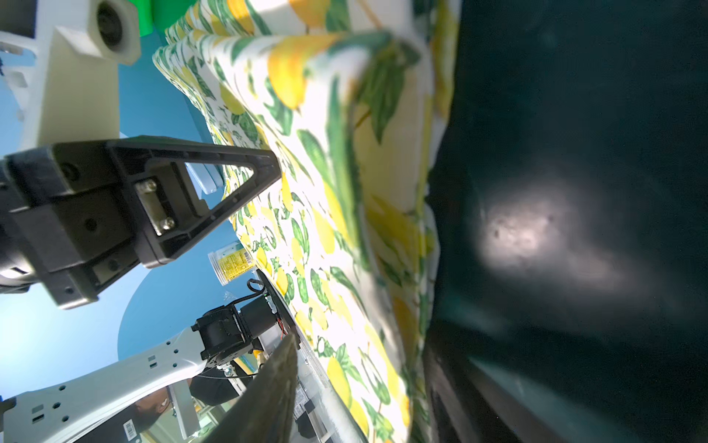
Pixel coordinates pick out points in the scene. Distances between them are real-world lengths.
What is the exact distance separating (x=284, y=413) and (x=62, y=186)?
124 millimetres

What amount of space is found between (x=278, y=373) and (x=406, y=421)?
0.053 m

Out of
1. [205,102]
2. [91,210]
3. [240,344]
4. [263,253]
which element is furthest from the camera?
[240,344]

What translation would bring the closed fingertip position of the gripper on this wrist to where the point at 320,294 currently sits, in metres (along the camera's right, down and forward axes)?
(-0.019, -0.007, 0.050)

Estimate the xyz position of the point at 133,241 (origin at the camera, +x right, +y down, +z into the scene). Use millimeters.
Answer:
(-114, 14, 128)

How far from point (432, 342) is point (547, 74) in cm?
7.4

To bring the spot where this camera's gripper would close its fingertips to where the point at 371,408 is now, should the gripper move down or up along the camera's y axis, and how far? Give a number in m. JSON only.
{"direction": "down", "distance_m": 0.035}

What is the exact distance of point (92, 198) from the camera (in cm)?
11.2

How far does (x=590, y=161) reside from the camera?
0.038 meters

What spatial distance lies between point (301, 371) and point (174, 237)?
0.103 m

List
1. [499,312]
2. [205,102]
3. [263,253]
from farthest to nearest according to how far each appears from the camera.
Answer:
1. [263,253]
2. [205,102]
3. [499,312]

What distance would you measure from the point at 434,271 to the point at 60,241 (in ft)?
0.495

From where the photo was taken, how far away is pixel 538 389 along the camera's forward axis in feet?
0.200

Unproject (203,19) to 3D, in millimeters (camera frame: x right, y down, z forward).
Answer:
(-77, -94, 128)

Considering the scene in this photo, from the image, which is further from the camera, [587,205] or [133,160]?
[133,160]

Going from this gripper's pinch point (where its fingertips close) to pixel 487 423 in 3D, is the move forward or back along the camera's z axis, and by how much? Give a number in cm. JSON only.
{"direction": "back", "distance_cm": 4.3}

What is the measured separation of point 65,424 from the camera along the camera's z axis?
28.9 centimetres

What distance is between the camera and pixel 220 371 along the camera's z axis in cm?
43.0

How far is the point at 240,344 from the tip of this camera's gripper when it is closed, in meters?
0.445

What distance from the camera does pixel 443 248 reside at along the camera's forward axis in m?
0.070

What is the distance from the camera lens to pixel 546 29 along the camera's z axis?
3.7 cm

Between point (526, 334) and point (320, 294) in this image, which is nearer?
point (526, 334)

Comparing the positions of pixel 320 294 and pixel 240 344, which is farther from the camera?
pixel 240 344

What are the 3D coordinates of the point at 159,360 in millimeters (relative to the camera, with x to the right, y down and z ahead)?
(-301, 212, 384)

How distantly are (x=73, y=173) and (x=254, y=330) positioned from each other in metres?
0.435

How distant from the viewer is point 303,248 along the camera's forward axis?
14.8cm

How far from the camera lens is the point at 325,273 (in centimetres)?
12.8
